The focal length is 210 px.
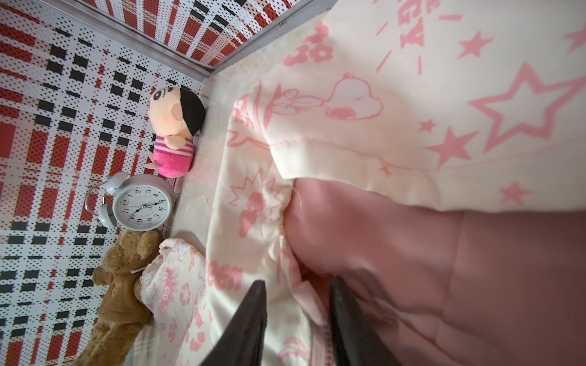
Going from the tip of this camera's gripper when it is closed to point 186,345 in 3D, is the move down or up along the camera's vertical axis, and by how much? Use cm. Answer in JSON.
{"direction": "down", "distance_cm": 9.3}

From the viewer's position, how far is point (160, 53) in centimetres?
52.0

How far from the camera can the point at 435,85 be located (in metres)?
0.082

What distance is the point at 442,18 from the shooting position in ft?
0.279

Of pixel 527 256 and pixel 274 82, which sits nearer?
pixel 527 256

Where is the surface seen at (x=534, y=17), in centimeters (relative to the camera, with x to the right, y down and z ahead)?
(7.7, -4.9, 6.5)

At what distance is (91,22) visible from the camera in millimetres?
446

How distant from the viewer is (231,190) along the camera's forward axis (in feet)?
0.373

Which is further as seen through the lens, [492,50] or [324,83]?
[324,83]

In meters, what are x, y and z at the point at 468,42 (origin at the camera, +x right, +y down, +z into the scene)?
(0.065, -0.048, 0.077)

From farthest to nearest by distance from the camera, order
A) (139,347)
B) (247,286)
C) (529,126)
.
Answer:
1. (139,347)
2. (247,286)
3. (529,126)

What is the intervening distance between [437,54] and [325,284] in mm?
104

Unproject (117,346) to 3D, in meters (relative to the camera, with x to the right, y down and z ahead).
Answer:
(-0.352, 0.308, 0.406)

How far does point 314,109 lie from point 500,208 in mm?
76

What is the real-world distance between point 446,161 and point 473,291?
42mm

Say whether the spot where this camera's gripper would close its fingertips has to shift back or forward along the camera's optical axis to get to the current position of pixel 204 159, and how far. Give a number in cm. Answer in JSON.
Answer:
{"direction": "forward", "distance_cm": 29.1}

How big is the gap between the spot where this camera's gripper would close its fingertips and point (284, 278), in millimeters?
9

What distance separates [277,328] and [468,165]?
0.095 metres

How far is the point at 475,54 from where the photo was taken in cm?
7.4

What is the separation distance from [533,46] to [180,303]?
390 mm

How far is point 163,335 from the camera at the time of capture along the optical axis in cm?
30.7

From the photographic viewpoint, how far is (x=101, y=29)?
1.500ft

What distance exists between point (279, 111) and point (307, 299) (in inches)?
3.21

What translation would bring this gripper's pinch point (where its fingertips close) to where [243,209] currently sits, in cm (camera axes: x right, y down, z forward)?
(-2.9, -3.6, 1.8)

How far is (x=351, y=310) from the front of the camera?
0.073 metres

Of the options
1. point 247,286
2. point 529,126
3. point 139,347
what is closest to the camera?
point 529,126

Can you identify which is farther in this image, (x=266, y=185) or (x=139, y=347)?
(x=139, y=347)
